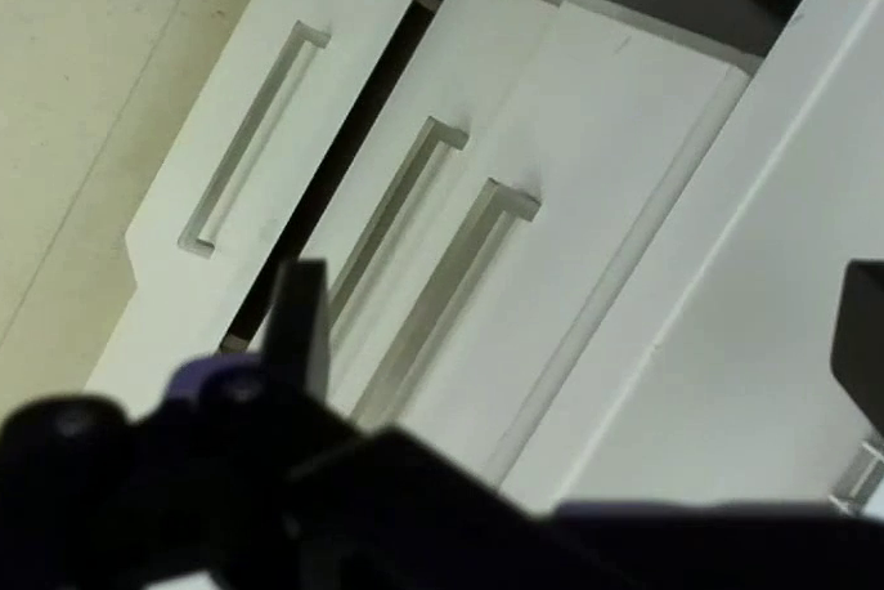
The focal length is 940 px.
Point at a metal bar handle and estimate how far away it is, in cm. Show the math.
Position in the image: (306, 38)
Endpoints: (191, 251), (313, 28)
Span in the image = sqrt((313 - 191)^2 + (251 - 28)^2) = 254 px
Actual span ≈ 26.0 cm
Depth = focal length * actual span / span in the image = 940 * 26.0 / 254 = 96.2 cm
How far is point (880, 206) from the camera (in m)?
0.47
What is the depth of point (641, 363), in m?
0.45
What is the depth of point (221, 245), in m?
0.96
